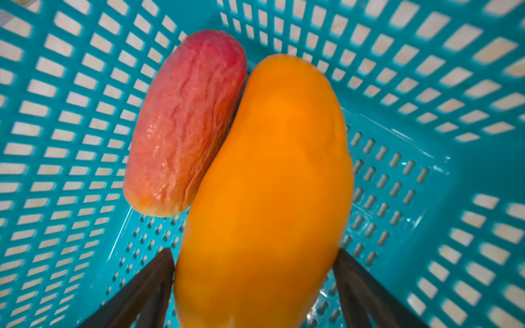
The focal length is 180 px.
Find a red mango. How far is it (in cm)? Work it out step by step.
Pixel: (184, 122)
Opposite edges: (147, 215), (220, 30)
Span in the image = √((220 − 147)² + (215 − 30)²) = 199 px
True span ≈ 11.3 cm
Depth = focal length × true span / span in the image = 180 × 11.3 / 199 = 10.2 cm
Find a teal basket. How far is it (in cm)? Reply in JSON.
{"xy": [426, 85], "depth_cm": 9.6}
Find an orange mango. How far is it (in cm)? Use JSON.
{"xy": [270, 170], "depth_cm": 7.3}
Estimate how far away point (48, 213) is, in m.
0.121
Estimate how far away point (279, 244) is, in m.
0.071
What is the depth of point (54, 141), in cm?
10.6
